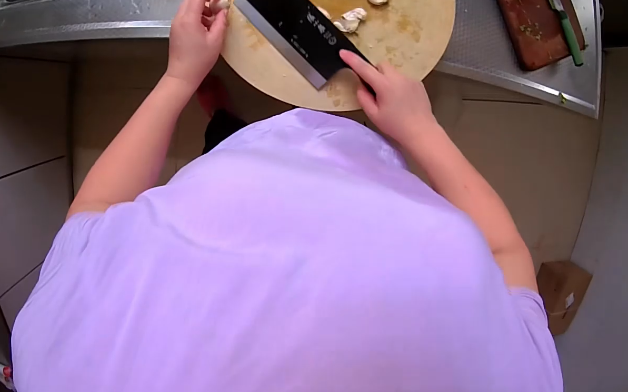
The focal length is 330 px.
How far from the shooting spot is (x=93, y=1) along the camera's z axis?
0.415m

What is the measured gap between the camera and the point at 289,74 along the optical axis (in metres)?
0.434

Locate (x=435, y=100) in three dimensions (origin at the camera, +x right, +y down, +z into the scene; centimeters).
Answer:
(50.9, -38.8, 124.4)

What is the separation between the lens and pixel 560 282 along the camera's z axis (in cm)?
152.5

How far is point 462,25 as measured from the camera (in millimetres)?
488

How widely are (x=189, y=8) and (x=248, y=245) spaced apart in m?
0.313

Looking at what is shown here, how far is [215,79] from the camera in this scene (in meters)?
1.180

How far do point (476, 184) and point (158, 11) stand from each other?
1.836 ft

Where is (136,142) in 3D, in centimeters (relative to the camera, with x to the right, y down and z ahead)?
(-19.7, -5.6, 31.8)

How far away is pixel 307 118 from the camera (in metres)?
0.410

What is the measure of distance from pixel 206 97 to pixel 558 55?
1.135 meters

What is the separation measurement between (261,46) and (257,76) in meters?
0.044

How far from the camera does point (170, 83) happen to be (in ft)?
1.131

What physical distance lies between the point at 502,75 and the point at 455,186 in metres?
0.325

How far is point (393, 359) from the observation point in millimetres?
161

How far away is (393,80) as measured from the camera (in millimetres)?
375

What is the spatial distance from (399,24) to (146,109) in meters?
0.373

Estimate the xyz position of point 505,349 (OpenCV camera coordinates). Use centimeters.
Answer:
(13.3, 11.1, 18.0)
